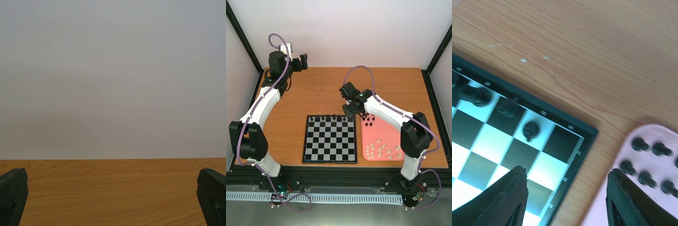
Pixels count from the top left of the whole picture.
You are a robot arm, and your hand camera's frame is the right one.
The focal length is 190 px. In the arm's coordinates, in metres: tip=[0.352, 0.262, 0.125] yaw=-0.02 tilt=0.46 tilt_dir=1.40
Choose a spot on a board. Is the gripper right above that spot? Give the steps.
Board: at (464, 141)
Going straight down, the gripper lands at: (562, 146)
Offset right in the image ≈ -0.098 m
Offset up in the image ≈ 0.004 m
Image right, in the arm's axes = (cos(yaw), sin(yaw)) = (cos(-0.02), sin(-0.02)) = (1.000, -0.020)
Image up, in the arm's axes = (-sin(yaw), cos(yaw)) = (0.020, 1.000)
Move = offset right * image right + offset up * image up = -0.098 * (1.000, -0.020) + 0.004 * (0.020, 1.000) = (-0.098, 0.006) m
New position = tip + move = (0.352, 0.262) + (-0.098, 0.006) = (0.254, 0.268) m
Distance to move = sqrt((-0.098)^2 + 0.006^2) = 0.098 m
Lined up (within 0.02 m)? 0.098 >= 0.02, so no
